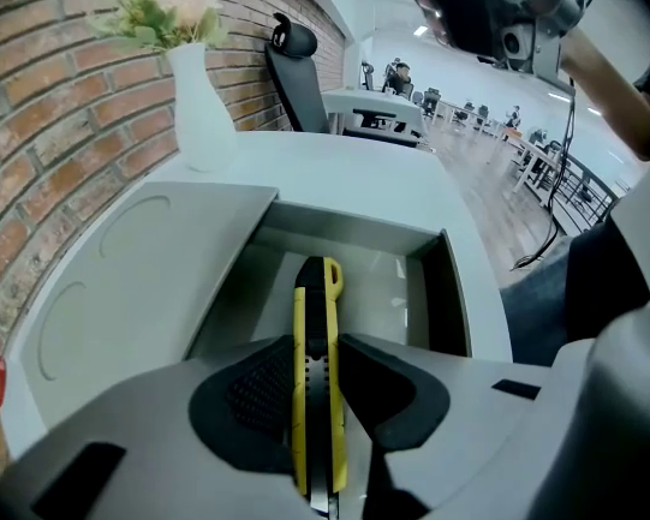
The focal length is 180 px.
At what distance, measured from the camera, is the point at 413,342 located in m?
0.129

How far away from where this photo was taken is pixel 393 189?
239 millimetres

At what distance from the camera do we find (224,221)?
0.112m

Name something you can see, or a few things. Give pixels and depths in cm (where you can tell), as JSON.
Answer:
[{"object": "yellow utility knife", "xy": [316, 297], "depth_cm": 12.3}, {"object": "open grey box", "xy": [440, 304]}]

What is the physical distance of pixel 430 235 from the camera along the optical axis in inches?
6.00

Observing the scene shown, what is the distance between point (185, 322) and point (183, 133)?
0.292 meters

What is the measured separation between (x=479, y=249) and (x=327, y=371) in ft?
0.702

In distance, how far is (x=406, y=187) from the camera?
246 mm

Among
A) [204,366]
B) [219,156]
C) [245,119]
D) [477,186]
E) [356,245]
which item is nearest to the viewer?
[204,366]

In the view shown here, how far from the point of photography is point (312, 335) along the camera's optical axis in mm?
112

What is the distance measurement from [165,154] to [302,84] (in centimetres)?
62.1

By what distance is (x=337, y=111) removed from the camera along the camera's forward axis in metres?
1.084

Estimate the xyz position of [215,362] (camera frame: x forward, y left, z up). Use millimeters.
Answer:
(67, 48, -46)

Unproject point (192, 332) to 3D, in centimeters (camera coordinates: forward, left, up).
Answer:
(6.9, 6.0, -3.4)

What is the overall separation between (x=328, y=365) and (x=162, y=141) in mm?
511

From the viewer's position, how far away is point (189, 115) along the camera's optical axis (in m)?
0.176

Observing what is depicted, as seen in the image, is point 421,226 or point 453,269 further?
point 421,226

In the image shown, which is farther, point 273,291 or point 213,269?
point 273,291
